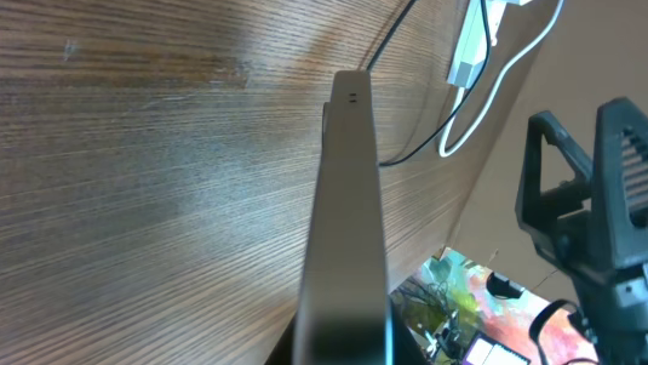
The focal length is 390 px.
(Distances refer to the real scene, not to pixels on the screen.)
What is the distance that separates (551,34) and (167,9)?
2.689 feet

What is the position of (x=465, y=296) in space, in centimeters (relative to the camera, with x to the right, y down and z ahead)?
(92.8, 74.5, 252.5)

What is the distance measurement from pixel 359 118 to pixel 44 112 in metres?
0.117

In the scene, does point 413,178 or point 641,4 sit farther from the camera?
point 641,4

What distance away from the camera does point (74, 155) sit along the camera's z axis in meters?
0.162

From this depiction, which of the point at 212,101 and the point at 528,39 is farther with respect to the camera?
the point at 528,39

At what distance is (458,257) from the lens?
8.283ft

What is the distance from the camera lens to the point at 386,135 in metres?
0.384

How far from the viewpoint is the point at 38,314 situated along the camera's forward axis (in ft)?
0.603

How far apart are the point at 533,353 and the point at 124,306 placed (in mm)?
2680

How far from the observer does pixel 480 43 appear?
0.402 m

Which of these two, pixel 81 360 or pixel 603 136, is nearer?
pixel 603 136

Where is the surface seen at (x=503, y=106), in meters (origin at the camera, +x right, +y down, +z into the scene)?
(0.350, -0.149, 0.745)

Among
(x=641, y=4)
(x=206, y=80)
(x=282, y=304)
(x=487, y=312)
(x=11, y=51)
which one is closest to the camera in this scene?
(x=11, y=51)

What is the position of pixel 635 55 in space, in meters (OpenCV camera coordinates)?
(0.568, -0.232, 0.676)

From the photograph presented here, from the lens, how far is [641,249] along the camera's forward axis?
0.178 metres

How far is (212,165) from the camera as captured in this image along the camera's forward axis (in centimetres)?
22.3

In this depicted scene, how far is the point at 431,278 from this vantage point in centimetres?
260.2

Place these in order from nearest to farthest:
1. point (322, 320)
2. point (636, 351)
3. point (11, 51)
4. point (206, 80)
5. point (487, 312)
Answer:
point (322, 320)
point (11, 51)
point (206, 80)
point (636, 351)
point (487, 312)

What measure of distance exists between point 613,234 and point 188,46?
217mm

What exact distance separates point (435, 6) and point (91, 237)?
313mm

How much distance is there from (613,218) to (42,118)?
0.811ft

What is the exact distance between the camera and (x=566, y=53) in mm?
743
